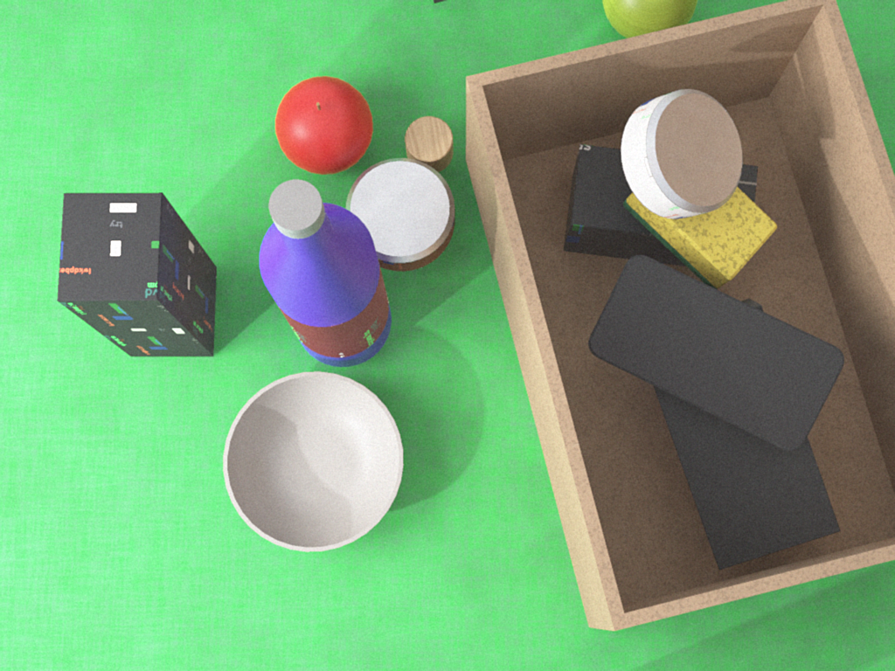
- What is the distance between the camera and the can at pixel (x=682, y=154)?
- ~0.880 meters
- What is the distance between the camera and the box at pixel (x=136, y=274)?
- ~0.846 meters
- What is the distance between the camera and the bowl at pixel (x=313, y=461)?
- ~1.010 meters
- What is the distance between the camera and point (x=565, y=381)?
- ~1.021 meters
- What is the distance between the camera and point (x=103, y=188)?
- ~1.061 meters
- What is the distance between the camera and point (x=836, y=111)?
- ~0.929 meters
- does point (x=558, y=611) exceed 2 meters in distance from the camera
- no
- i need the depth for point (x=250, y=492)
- ~0.991 meters
